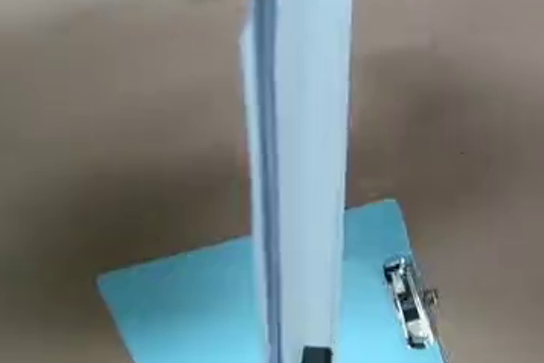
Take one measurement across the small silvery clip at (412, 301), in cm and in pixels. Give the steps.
Real span ~ 4.2 cm
Opposite edges: (396, 307), (437, 293)
Span in the image = sqrt((437 - 396)**2 + (307 - 293)**2) = 43 px
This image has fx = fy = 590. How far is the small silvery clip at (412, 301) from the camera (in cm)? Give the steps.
Distance from the camera = focal length * real span / span in the image = 590 * 4.2 / 43 = 57.6 cm
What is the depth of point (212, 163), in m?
0.542
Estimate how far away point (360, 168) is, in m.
0.537
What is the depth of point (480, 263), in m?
0.563
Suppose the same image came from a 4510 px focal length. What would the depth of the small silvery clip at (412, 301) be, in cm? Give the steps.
Distance from the camera = focal length * real span / span in the image = 4510 * 4.2 / 43 = 440.5 cm
